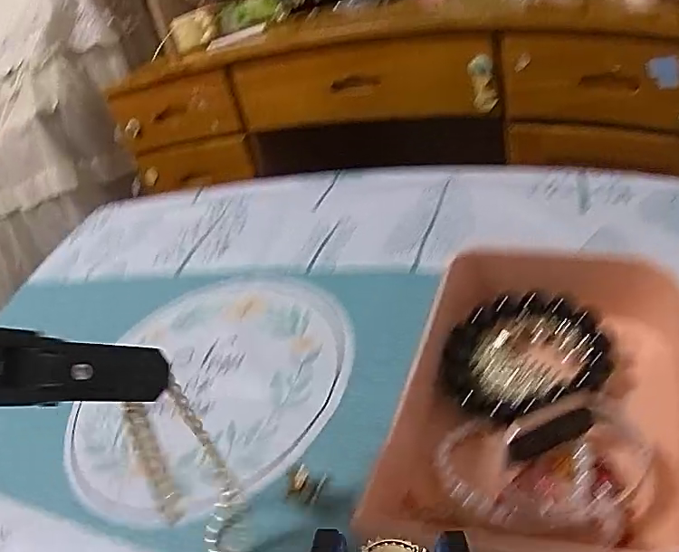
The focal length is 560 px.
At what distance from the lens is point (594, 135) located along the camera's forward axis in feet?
2.70

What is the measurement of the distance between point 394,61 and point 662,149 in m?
0.46

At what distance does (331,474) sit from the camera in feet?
0.85

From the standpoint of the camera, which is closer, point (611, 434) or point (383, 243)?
point (611, 434)

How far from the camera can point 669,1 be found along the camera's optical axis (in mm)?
842

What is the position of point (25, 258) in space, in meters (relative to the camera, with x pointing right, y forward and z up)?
(-0.912, 1.445, 0.103)

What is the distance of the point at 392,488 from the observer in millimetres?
206

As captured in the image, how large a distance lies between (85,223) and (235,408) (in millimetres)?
452

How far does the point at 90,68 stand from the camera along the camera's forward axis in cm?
124.2

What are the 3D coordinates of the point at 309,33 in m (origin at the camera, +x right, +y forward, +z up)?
(-0.061, 0.943, 0.446)

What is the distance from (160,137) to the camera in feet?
3.83

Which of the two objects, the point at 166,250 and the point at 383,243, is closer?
the point at 383,243

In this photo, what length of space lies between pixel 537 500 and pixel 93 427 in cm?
28.2

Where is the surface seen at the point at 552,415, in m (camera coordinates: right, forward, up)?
(0.090, 0.217, -0.057)

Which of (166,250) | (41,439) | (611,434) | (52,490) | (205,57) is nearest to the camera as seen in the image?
(611,434)

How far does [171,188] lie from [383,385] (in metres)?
1.08

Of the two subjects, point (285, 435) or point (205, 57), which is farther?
point (205, 57)

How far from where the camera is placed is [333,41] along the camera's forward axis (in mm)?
910

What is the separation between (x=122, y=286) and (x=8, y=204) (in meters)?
1.13

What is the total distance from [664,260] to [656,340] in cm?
8.9

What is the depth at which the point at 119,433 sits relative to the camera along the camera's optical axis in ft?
1.07

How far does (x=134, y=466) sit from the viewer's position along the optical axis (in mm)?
298

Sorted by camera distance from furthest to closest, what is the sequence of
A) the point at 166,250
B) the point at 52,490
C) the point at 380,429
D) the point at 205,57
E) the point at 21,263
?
the point at 21,263, the point at 205,57, the point at 166,250, the point at 52,490, the point at 380,429
